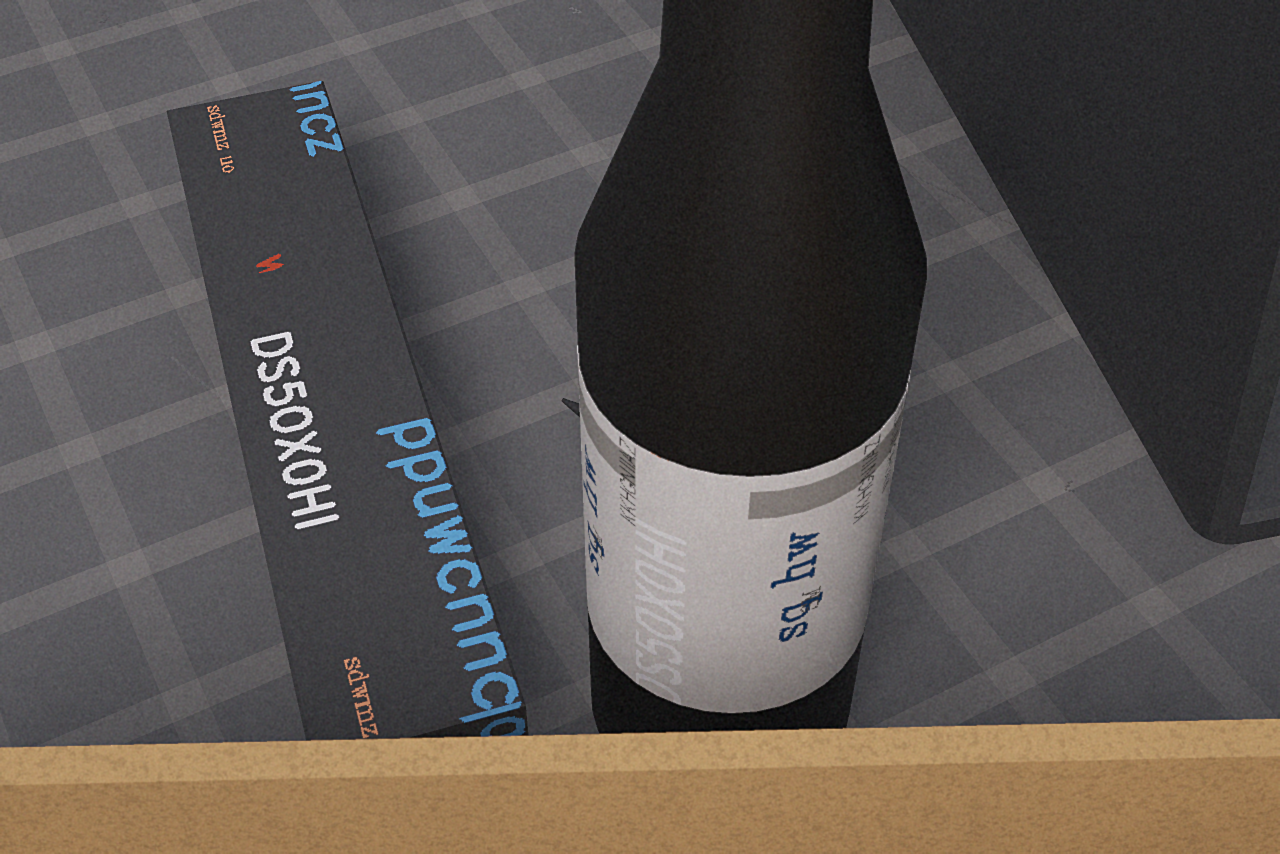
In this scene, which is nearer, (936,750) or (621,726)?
(936,750)

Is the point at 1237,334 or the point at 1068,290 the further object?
the point at 1068,290

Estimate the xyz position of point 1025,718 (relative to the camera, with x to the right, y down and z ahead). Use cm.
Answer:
(8.8, 6.7, 38.9)

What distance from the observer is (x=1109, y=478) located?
0.435 meters

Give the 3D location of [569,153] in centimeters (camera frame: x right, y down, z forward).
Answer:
(-2.2, -8.4, 52.0)

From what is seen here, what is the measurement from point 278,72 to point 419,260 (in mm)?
102

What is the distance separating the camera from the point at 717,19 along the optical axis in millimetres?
238

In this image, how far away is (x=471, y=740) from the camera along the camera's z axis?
0.248 m

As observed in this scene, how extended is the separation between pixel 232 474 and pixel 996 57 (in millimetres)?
239

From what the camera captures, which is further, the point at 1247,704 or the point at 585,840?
the point at 1247,704

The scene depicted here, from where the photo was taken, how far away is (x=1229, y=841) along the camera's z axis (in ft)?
0.872

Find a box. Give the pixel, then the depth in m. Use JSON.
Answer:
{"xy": [338, 434], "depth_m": 0.395}

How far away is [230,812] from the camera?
0.250 m

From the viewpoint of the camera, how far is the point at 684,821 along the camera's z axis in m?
0.256

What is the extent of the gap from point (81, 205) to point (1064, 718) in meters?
0.316

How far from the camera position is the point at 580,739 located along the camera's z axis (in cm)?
24.8

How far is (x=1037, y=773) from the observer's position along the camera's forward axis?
9.77 inches

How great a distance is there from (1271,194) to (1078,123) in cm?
9.9
